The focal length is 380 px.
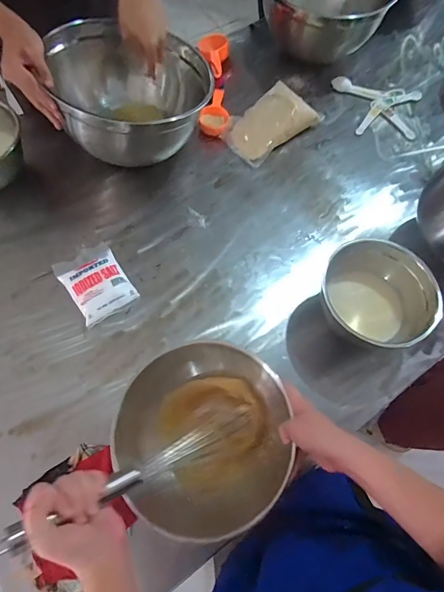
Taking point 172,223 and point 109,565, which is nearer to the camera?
point 109,565

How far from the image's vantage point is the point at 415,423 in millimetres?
1137

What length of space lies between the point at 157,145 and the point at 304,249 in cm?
35.1

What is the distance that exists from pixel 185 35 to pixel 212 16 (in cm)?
18.0

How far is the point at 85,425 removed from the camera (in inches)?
23.21

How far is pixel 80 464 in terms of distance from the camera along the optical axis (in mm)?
552

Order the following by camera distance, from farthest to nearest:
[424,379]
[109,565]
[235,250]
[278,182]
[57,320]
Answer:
1. [424,379]
2. [278,182]
3. [235,250]
4. [57,320]
5. [109,565]

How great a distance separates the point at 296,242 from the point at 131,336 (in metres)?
0.37

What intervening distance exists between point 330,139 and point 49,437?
0.80 meters

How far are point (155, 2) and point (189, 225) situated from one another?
376 millimetres

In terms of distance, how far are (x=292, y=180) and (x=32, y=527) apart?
0.73 metres

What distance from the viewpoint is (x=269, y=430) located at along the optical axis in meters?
0.54

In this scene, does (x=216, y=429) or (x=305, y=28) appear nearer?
(x=216, y=429)

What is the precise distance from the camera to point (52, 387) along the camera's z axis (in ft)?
1.95

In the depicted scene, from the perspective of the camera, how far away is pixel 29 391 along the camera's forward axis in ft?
1.93

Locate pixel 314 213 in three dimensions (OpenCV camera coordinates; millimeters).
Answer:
(193, -170, 783)

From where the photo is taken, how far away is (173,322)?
64.9 cm

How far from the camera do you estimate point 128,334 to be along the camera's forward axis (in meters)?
0.63

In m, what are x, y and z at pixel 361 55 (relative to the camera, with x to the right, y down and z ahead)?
(0.342, -0.591, 0.925)

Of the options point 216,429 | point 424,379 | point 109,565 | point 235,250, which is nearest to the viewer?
point 109,565

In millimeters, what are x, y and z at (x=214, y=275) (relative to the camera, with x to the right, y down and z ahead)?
(-13, -38, 695)

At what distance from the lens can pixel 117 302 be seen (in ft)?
2.13

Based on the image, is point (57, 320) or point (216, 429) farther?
point (57, 320)
